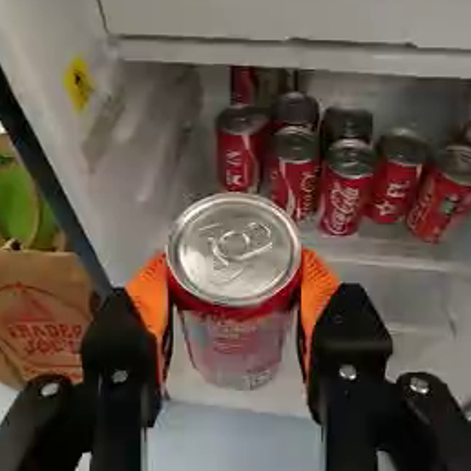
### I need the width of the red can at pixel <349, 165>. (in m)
0.048 meters

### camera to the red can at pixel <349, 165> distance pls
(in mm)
Somewhere near 429 millimeters.

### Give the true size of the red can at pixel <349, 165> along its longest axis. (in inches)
4.1 inches, roughly.

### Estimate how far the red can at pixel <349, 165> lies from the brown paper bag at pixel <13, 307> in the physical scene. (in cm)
roughly 52.9 centimeters

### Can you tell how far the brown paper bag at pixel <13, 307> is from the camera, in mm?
Close to 649 millimeters.

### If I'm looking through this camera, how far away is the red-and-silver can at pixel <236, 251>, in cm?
The depth is 17.9 centimeters.

